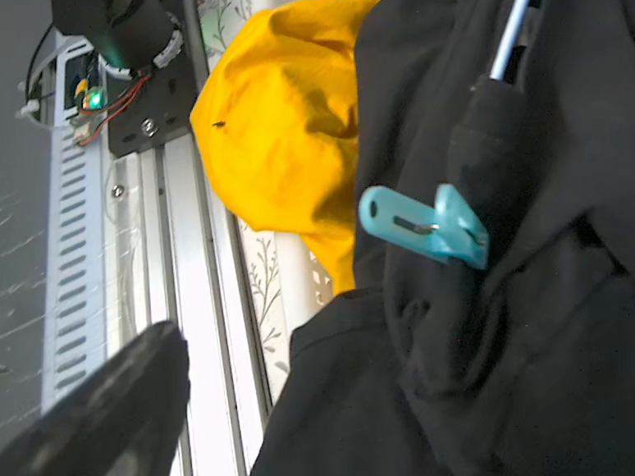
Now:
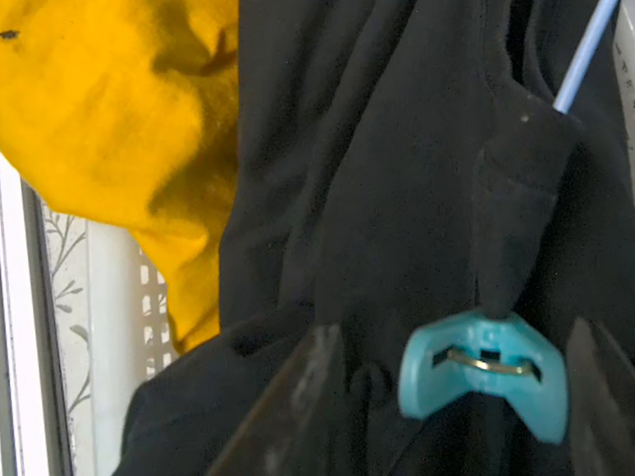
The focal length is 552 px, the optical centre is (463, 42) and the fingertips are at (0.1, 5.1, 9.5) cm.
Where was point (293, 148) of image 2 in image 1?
[392, 171]
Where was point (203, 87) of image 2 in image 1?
[340, 142]
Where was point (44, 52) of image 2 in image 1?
[241, 131]
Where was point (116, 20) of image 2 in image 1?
[280, 104]
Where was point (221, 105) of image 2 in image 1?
[354, 153]
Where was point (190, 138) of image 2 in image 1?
[335, 174]
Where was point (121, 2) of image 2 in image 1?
[282, 92]
